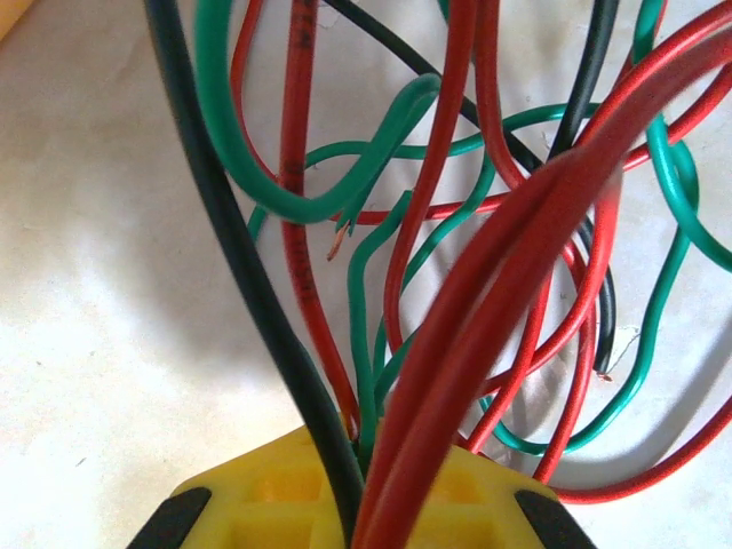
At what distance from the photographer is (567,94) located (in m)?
0.128

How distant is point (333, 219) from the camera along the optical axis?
11.2cm

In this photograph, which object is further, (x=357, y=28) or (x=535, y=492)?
(x=357, y=28)

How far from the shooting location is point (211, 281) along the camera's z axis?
0.106 meters

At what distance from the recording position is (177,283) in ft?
0.344

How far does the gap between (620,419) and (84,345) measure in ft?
0.429

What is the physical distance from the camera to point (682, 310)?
121mm

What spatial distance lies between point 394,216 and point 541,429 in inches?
2.51

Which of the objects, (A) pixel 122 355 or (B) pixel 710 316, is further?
(B) pixel 710 316

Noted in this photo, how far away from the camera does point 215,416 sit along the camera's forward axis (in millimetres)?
101

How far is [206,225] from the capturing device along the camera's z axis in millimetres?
108

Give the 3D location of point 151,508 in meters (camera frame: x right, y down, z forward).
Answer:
(-0.045, 0.050, 0.096)

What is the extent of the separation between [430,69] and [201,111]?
0.292 ft

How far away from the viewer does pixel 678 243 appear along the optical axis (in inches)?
4.86

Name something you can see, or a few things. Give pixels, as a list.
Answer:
- cables (480, 309)

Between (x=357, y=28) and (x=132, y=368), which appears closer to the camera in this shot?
(x=132, y=368)

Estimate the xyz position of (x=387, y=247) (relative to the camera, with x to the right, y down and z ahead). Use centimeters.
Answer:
(0.7, -0.8, 11.2)

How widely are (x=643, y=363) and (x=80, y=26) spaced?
167 mm
